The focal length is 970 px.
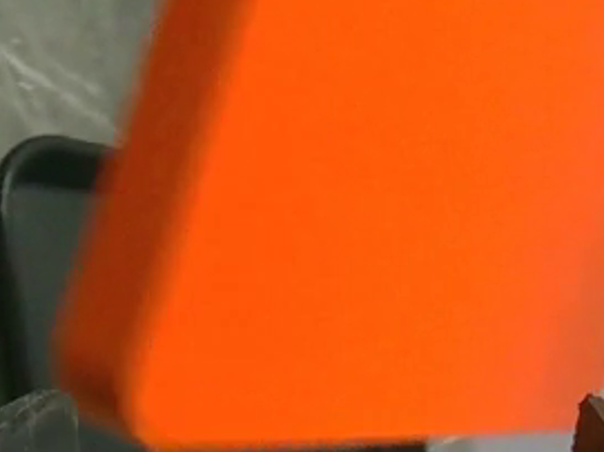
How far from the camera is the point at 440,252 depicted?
9.15 inches

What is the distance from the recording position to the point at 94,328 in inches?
6.30

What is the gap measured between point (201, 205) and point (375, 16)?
0.174 ft

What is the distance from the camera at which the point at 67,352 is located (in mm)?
162

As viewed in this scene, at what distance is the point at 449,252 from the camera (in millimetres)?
236

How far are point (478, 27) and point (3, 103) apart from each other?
0.264 meters

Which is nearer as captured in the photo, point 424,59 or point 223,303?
point 223,303

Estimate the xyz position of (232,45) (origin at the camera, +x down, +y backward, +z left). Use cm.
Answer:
(-2.8, -15.7, 1.1)

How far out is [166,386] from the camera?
0.162m

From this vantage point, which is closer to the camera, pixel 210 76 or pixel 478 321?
pixel 210 76

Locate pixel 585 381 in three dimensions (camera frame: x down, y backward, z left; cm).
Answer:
(5.9, -35.5, -10.7)

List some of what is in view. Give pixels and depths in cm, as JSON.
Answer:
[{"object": "lid", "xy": [404, 101], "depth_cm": 20.0}]

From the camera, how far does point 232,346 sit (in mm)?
174

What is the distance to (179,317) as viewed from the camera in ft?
0.530

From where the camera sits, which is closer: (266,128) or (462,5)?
(266,128)

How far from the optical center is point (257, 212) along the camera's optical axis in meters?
0.171

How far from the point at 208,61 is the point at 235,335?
0.160 ft
